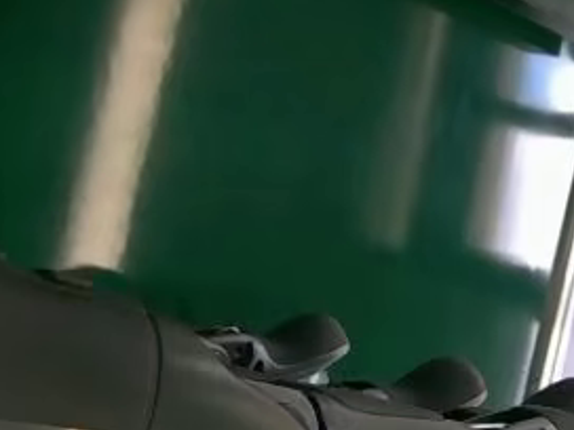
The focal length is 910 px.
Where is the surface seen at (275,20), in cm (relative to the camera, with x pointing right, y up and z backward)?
(-0.4, 9.6, -44.9)

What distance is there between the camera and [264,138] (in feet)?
1.543

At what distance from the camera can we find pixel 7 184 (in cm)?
37.8

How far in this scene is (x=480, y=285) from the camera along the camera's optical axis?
2.220 feet

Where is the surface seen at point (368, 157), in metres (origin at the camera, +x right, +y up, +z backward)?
(0.049, 0.035, -0.535)

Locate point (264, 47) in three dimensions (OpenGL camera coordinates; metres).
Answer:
(-0.009, 0.083, -0.451)

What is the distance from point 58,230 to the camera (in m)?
0.399

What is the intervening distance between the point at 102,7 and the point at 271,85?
0.106 meters

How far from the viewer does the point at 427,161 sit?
57.9 cm

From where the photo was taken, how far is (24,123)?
1.229 ft

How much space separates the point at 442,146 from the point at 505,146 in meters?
0.081

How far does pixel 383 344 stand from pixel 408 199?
101 millimetres

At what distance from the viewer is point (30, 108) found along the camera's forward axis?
14.76 inches

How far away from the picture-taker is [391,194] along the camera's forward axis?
562mm

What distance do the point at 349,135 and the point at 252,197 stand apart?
0.075 m

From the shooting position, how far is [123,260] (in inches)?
16.91
